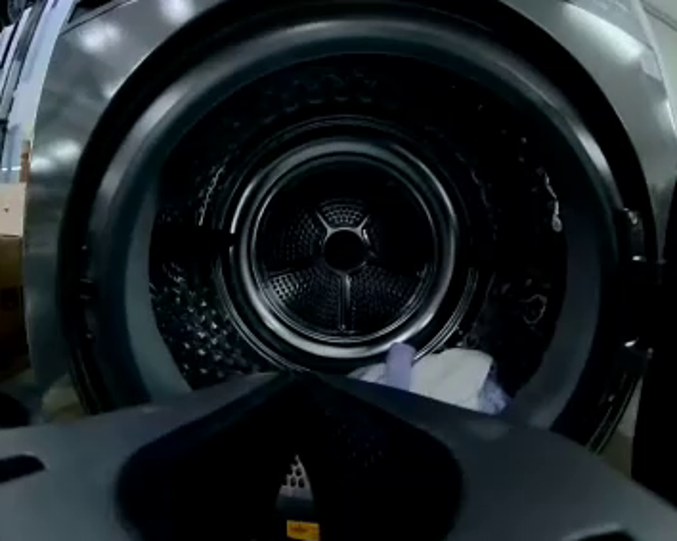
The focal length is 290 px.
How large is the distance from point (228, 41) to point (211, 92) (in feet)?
0.14

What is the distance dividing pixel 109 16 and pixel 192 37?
0.334 feet

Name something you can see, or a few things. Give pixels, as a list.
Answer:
- drum (343, 243)

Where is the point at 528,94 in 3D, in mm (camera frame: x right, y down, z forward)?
(144, -123, 173)

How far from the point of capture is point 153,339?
8.33 inches

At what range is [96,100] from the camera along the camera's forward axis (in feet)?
0.50

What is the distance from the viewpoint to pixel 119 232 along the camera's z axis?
178mm

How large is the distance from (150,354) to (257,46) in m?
0.25

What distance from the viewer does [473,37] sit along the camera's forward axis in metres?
0.16

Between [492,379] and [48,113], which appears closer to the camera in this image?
[48,113]

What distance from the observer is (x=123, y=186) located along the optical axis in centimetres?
17.2

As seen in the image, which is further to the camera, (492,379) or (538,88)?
(492,379)

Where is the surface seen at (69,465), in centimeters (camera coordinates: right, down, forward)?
(-5.1, 4.2, 3.8)

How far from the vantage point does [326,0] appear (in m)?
0.15

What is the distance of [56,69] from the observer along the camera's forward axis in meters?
0.15

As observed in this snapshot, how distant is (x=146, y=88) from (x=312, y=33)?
13.0cm

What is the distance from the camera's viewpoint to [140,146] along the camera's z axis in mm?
169

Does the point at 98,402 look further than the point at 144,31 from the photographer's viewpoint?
Yes
